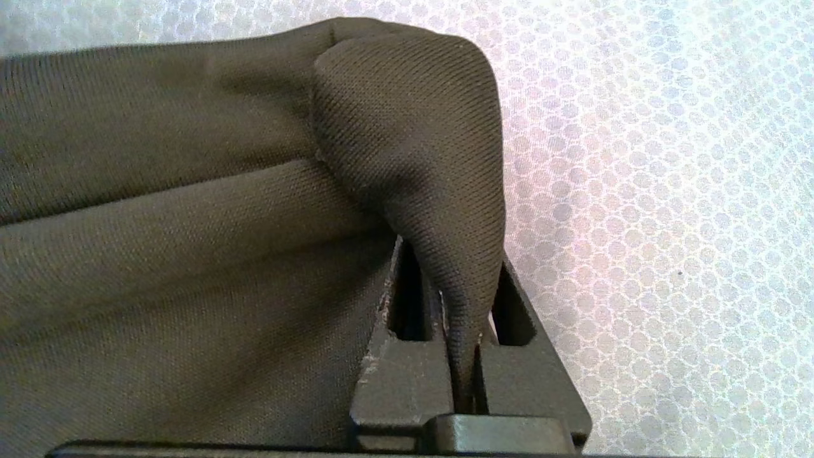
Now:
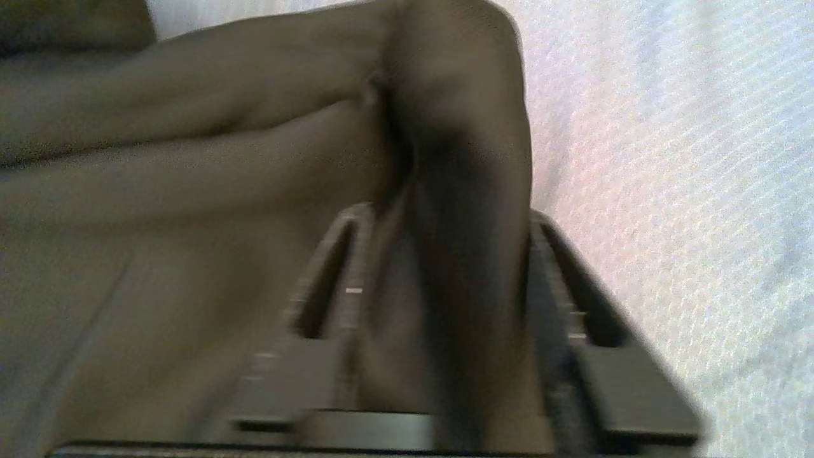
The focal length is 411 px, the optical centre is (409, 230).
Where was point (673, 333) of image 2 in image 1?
[741, 400]
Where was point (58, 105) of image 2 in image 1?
out of view
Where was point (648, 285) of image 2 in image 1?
[693, 330]
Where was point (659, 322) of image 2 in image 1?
[718, 385]
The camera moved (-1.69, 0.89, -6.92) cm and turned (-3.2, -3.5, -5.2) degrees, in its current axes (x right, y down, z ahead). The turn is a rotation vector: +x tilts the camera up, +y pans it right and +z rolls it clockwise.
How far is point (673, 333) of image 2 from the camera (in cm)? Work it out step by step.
Same point in image 1: (741, 400)
Lens distortion: small
With the camera's turn undone = (741, 400) rotated by (3.2, 3.5, 5.2) degrees = (759, 413)
Shift in x = 759 - 673 = 86 px
Pixels from centre = 759 - 409 = 350 px
Depth = (focal length * move right - pixels from centre * move ahead) / shift = (411 * (-1.69) - 350 * (-6.92)) / 86 = (-694.59 - (-2422)) / 86 = 1727.41 / 86 = 20.1 cm
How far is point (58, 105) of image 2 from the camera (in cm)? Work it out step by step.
Same point in image 1: out of view, so can't triangulate
Estimated depth: about 14.9 cm
